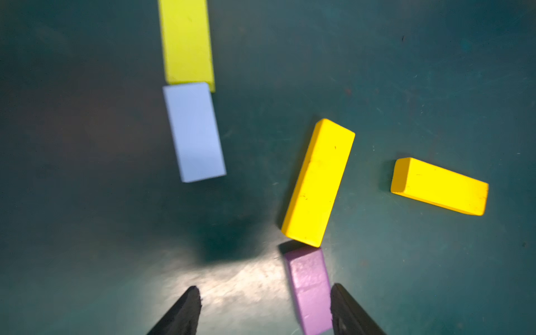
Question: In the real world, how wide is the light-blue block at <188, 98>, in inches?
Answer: The light-blue block at <188, 98>: about 1.2 inches.

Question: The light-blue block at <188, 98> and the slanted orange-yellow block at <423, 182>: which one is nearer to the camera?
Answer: The light-blue block.

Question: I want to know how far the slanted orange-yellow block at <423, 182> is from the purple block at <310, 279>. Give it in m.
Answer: About 0.123 meters apart.

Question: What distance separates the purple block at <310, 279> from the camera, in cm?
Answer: Roughly 14.3 centimeters.

